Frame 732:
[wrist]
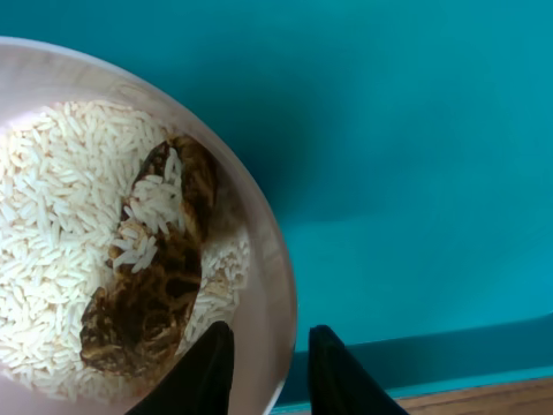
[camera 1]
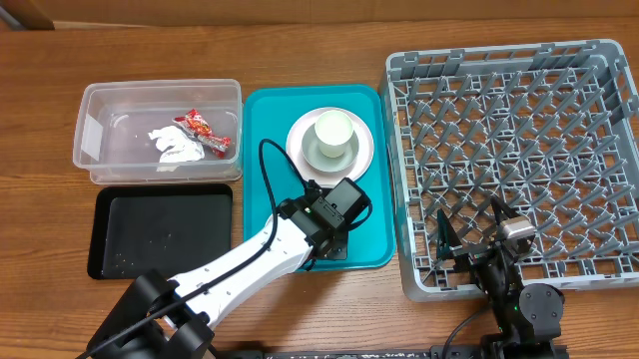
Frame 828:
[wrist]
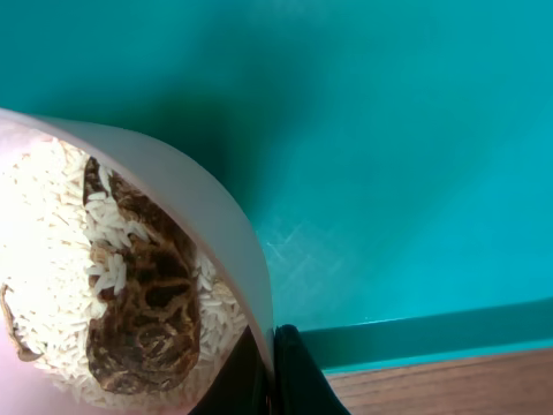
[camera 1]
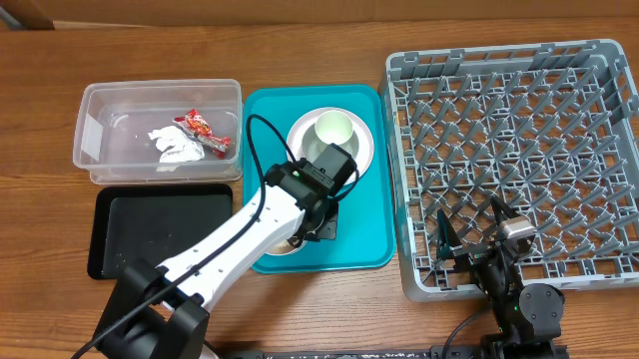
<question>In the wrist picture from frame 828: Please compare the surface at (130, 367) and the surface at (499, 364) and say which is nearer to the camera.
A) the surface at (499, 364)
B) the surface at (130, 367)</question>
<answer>B</answer>
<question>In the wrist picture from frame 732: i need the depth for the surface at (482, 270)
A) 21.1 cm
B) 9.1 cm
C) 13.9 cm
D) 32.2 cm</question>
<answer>C</answer>
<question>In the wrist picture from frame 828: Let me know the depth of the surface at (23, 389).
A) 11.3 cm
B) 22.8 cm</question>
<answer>A</answer>
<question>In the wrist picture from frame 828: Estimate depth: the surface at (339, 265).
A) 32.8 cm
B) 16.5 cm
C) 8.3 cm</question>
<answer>B</answer>
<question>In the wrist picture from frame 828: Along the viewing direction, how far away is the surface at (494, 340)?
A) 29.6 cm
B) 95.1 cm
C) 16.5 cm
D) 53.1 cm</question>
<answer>C</answer>
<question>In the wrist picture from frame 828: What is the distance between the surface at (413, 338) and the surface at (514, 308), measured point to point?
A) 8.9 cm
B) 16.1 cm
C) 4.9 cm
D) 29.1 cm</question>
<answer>C</answer>
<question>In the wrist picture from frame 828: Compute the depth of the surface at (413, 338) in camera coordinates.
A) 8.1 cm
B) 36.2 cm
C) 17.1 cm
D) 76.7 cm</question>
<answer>C</answer>
